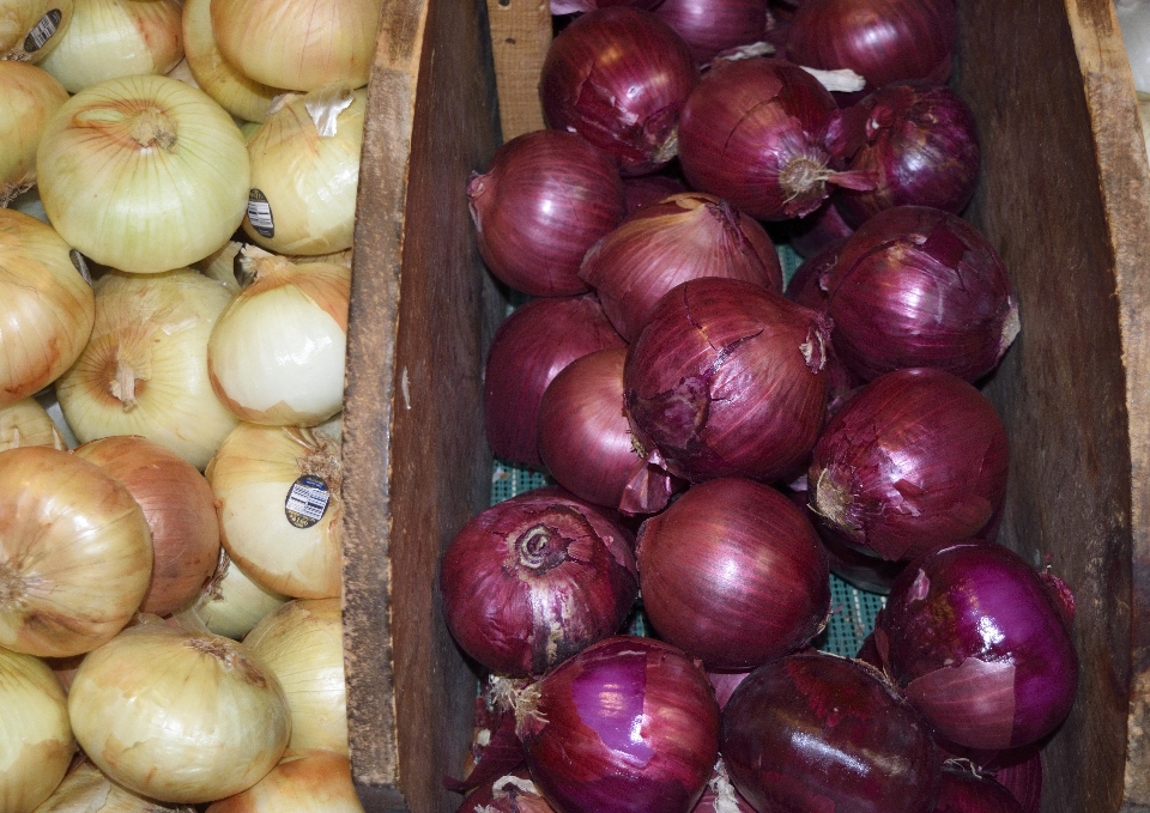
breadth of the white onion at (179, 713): 89 mm
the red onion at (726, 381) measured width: 84 mm
